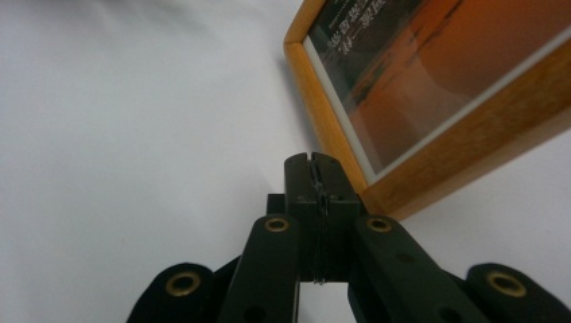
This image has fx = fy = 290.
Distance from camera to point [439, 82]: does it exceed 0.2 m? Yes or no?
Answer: no
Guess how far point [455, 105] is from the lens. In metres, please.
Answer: I'd say 0.093 m.
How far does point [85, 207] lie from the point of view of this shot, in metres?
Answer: Looks like 0.132 m.
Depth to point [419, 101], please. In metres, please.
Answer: I'd estimate 0.104 m.
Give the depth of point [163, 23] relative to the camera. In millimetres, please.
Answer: The camera is 199 mm from point [163, 23].
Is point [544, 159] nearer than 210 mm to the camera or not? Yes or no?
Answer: yes
